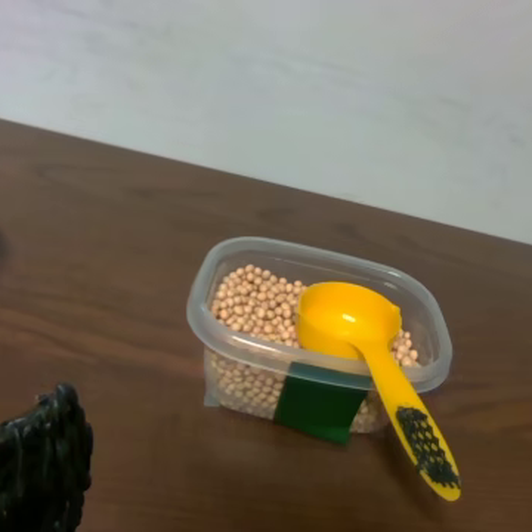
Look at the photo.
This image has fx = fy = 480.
Q: In a straight line, how far is the green label at (x=322, y=405) from the fingertips (centimetres)?
A: Distance from the fingertips to the green label at (x=322, y=405): 18.8 cm.
